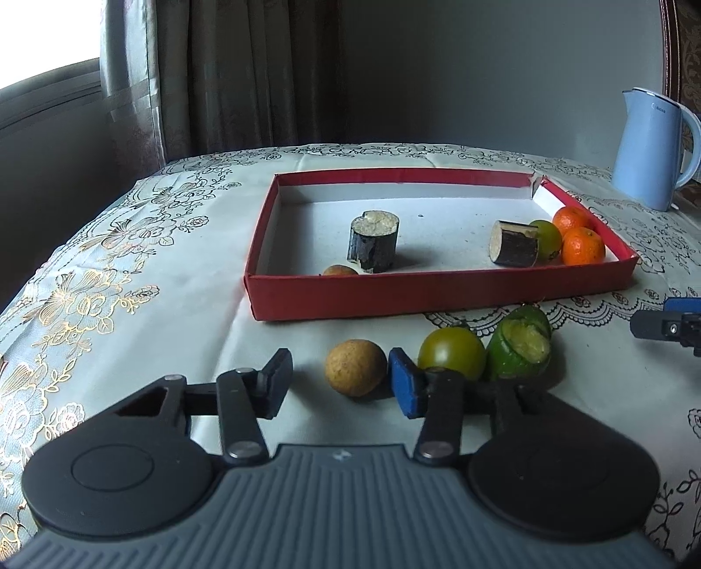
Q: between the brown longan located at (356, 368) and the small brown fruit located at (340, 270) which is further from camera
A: small brown fruit
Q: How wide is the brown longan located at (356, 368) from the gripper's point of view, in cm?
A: 2.9
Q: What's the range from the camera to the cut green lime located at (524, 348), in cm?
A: 13.3
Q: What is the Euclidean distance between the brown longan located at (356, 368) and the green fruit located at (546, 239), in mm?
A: 201
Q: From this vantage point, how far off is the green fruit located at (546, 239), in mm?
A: 232
